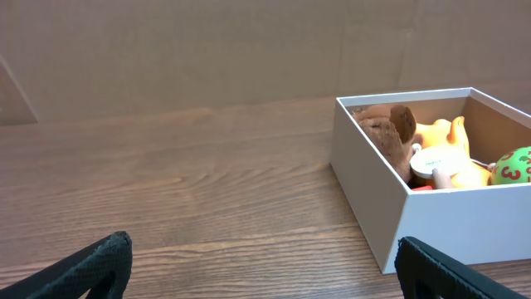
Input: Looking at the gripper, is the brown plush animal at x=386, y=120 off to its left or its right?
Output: It's right for the brown plush animal at x=386, y=120.
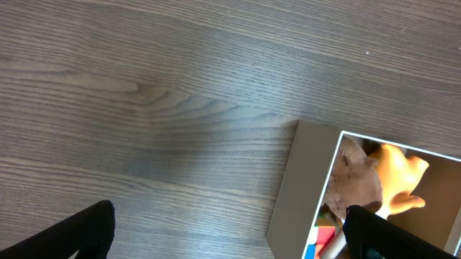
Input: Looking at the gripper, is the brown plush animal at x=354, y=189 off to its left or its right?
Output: It's right for the brown plush animal at x=354, y=189.
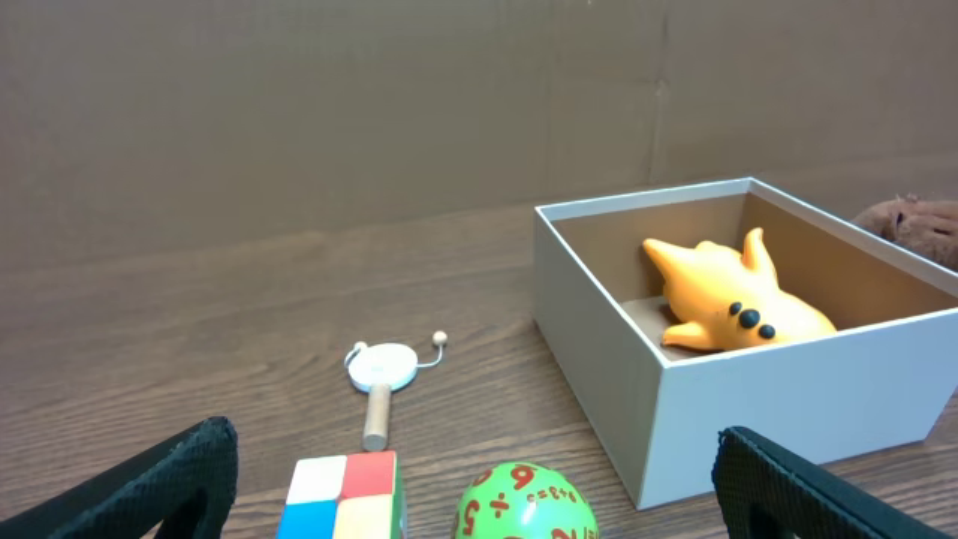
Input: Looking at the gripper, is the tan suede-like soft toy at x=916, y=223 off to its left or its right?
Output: It's right for the tan suede-like soft toy at x=916, y=223.
